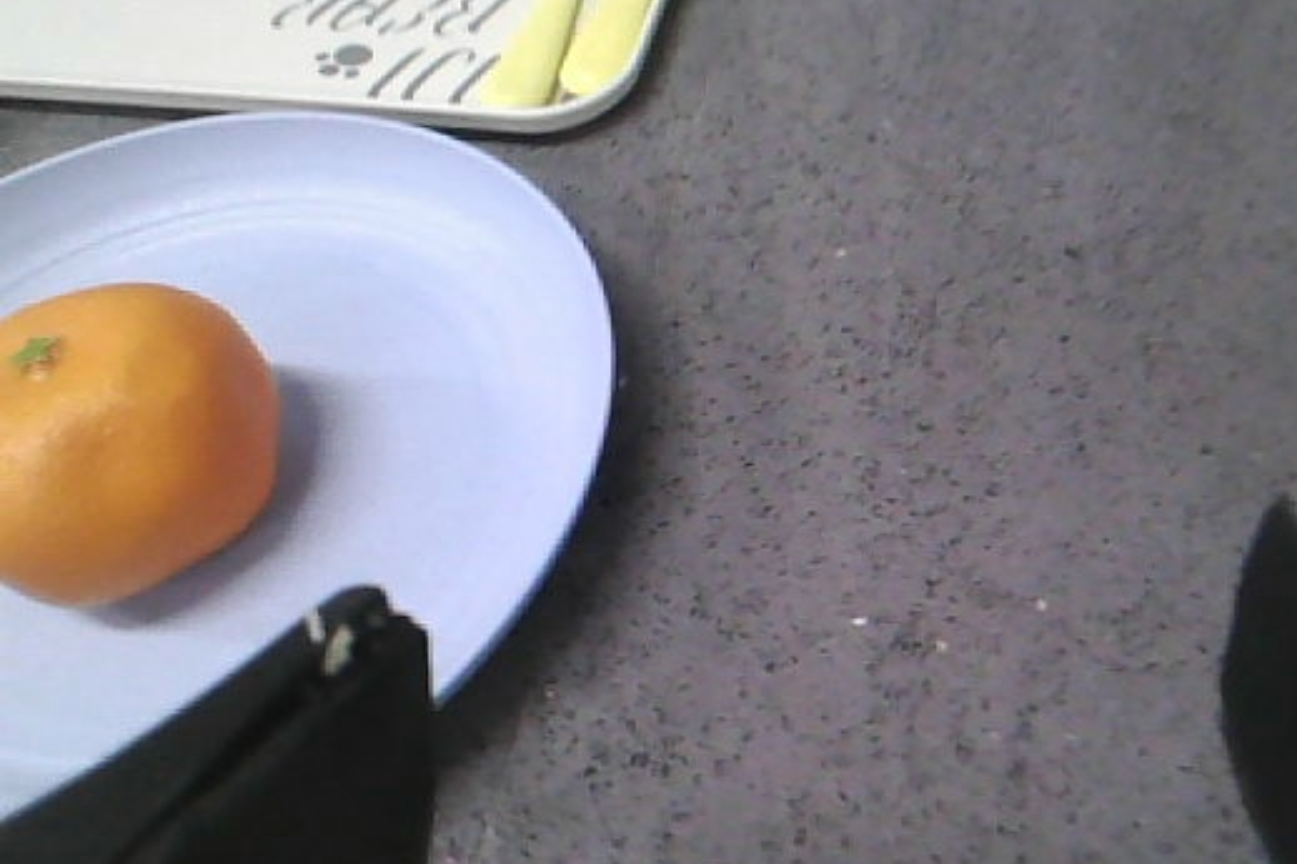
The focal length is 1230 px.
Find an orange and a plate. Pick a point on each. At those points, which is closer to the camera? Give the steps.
Orange: at (136, 391), depth ≈ 26.6 cm
Plate: at (419, 299), depth ≈ 35.2 cm
Compare the depths: 26.6 < 35.2
Closer: orange
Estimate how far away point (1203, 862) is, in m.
0.25
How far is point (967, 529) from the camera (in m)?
0.30
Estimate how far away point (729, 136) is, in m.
0.40
